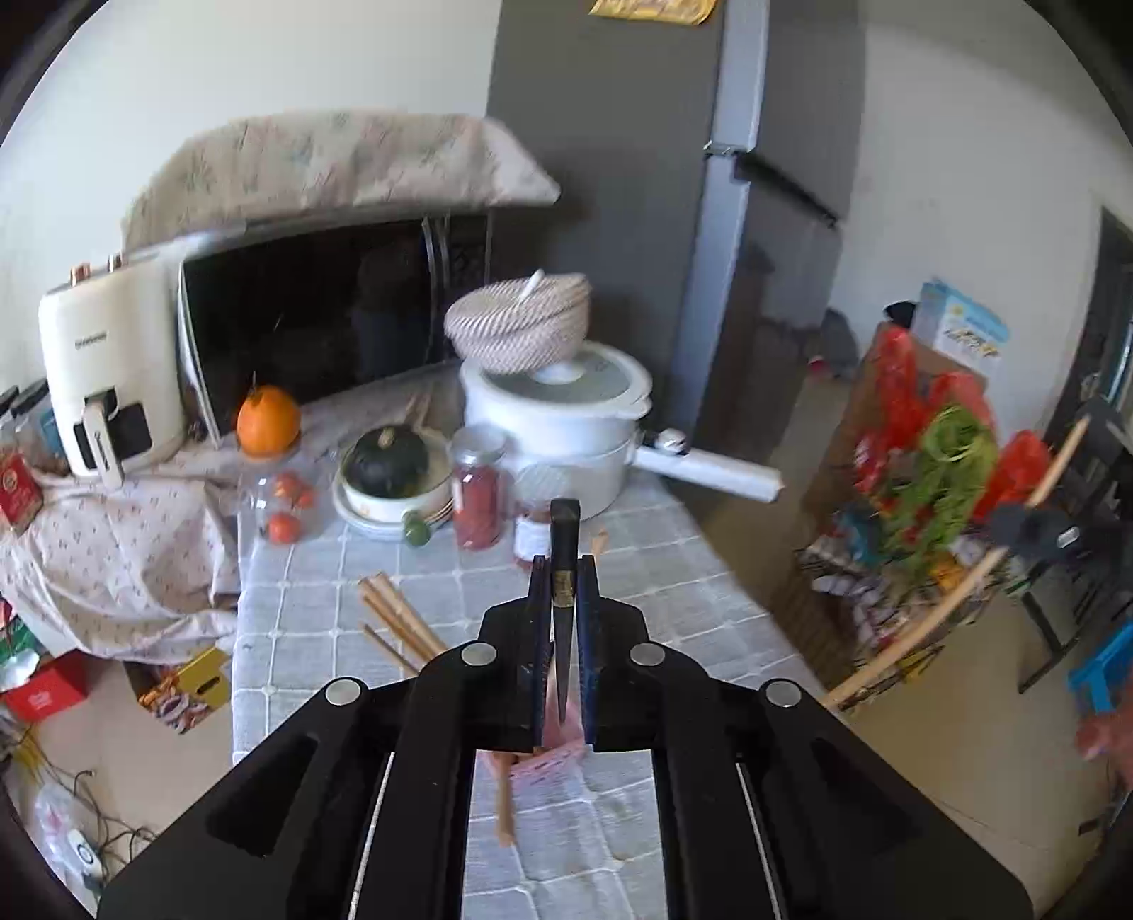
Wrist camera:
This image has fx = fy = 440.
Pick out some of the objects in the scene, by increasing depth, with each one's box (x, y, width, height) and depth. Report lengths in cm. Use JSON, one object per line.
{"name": "wooden stick", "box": [360, 580, 75, 83], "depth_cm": 24.9}
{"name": "wooden stick", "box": [366, 572, 82, 84], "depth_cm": 25.0}
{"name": "orange pumpkin", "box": [237, 386, 63, 72], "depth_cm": 39.9}
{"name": "red plastic bag", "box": [874, 327, 56, 123], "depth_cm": 44.8}
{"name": "glass jar", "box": [450, 425, 57, 126], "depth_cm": 45.3}
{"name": "glass jar", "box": [513, 464, 61, 107], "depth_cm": 45.6}
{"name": "woven basket", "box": [445, 274, 146, 100], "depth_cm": 45.6}
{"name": "white electric pot", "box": [460, 342, 322, 177], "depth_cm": 46.1}
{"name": "black microwave oven", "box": [178, 213, 313, 231], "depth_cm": 46.5}
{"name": "dark green pumpkin", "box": [343, 425, 86, 73], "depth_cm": 49.3}
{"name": "gray refrigerator", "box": [488, 0, 377, 462], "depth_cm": 50.0}

